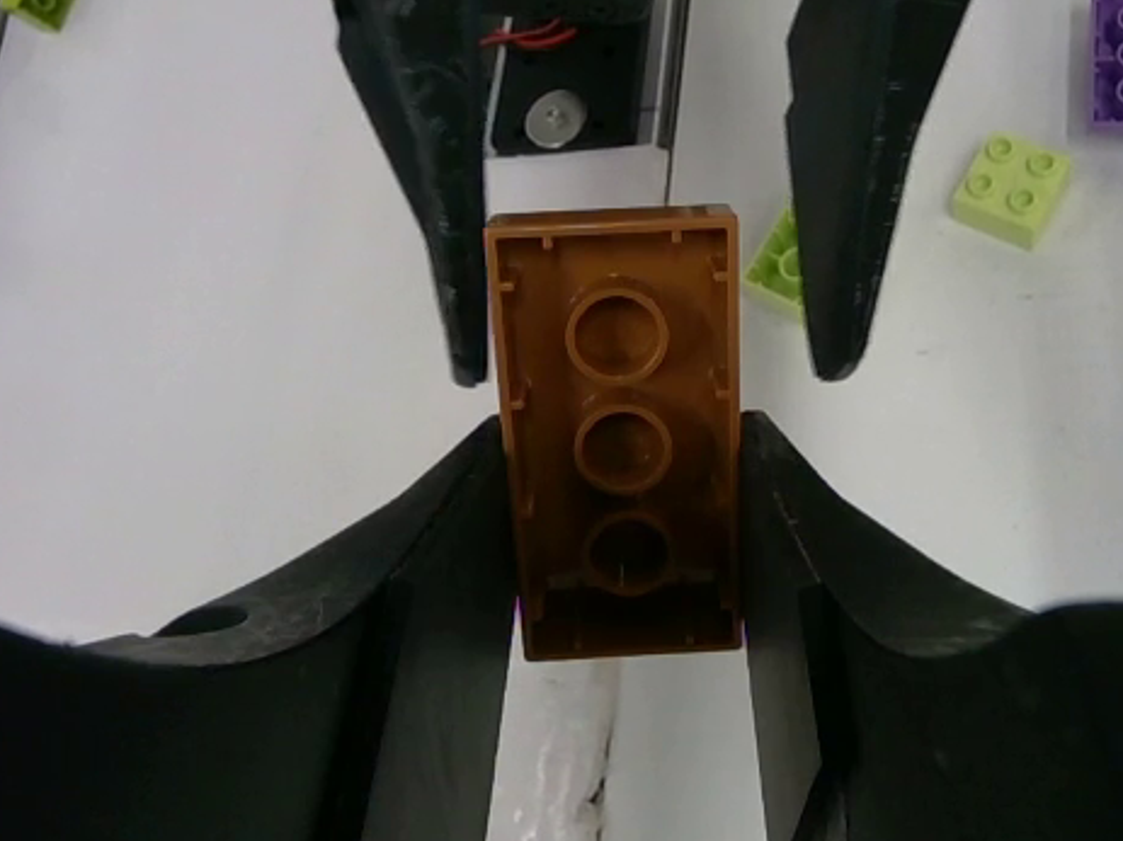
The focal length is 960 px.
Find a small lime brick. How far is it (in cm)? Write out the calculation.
Location: (1010, 190)
Opposite edges: (991, 233), (1031, 144)
Size in pixels = sqrt((1031 - 991)^2 + (233 - 144)^2) = 98 px
Actual size: about 3.6 cm
Distance = focal length * actual size / size in pixels = 960 * 3.6 / 98 = 35.3 cm
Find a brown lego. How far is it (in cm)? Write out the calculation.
Location: (617, 304)
Opposite edges: (506, 438), (739, 427)
Size in pixels = sqrt((739 - 506)^2 + (438 - 427)^2) = 233 px
Actual size: about 3.1 cm
Distance = focal length * actual size / size in pixels = 960 * 3.1 / 233 = 12.8 cm
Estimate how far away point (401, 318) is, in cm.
43.4
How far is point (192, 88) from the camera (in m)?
0.544
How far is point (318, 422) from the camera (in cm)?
42.7
